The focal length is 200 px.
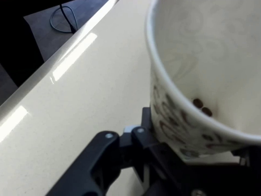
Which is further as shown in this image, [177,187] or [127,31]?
[127,31]

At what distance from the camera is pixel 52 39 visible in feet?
4.109

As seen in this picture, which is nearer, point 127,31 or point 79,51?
point 79,51

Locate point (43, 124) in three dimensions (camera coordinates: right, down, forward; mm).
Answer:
(-73, 22, 175)

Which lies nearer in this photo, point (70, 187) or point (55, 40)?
point (70, 187)

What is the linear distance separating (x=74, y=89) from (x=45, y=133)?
46 mm

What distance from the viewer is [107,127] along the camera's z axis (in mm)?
180

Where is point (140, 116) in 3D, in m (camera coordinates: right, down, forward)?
(0.010, 0.017, 0.189)

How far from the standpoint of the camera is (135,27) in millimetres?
240

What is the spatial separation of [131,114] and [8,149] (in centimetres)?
10.2

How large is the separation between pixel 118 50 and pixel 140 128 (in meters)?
0.123

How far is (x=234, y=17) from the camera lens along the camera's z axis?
113 millimetres

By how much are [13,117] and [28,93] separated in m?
0.024

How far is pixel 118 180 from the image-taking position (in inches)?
6.35

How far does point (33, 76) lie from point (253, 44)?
22.7 centimetres

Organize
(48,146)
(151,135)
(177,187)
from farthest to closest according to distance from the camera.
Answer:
(48,146), (151,135), (177,187)

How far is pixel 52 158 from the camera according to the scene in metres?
0.164

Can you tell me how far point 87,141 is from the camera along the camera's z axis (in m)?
0.173

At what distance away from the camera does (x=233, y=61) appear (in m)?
0.128

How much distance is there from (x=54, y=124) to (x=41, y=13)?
1.393m

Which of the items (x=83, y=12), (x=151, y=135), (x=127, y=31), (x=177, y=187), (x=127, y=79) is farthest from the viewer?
(x=83, y=12)

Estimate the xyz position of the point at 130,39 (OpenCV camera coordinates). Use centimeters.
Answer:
(0.0, -6.7, 23.0)

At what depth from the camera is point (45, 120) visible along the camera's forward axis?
17.7 centimetres
